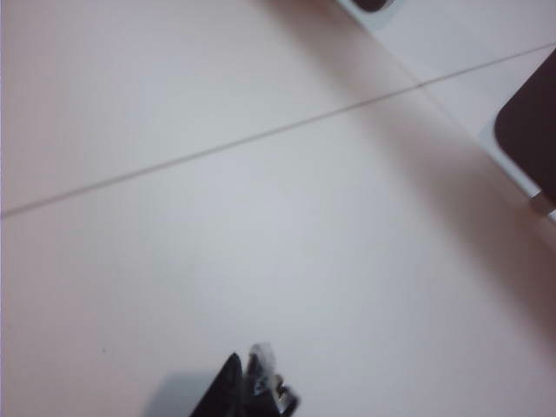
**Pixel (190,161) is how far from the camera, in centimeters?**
35.2 cm

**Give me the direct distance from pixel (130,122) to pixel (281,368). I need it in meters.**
0.248 m

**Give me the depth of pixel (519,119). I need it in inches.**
16.2 in

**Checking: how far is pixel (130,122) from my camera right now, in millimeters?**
359 mm

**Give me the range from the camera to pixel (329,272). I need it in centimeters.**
32.6 cm

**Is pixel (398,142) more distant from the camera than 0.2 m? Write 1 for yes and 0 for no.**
1

